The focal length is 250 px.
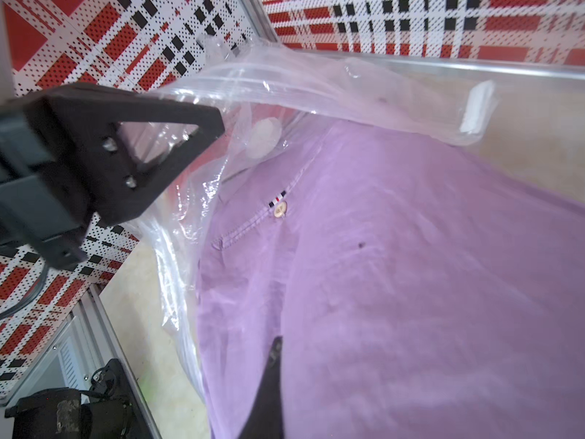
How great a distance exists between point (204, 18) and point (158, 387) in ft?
2.32

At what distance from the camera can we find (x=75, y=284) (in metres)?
0.57

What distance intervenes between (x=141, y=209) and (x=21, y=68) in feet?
1.57

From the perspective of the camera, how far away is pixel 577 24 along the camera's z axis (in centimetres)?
32.1

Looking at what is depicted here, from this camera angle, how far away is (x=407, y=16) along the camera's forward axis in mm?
434

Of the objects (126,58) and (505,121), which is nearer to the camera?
(505,121)

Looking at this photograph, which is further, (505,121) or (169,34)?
(169,34)

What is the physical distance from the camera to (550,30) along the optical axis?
1.117 feet

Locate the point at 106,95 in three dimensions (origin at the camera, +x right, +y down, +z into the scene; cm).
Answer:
(-9.9, -6.1, 13.0)

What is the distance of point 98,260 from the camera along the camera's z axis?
1.921 ft

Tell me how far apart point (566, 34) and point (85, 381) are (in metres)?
0.96

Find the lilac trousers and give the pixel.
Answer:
[435,284]

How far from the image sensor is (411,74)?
493mm

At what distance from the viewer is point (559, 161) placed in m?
0.31

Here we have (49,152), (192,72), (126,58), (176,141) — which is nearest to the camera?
(49,152)

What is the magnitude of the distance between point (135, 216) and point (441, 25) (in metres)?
0.54

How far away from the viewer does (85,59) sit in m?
0.45

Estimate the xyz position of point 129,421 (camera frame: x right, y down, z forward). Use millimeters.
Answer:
(-260, 300, 397)
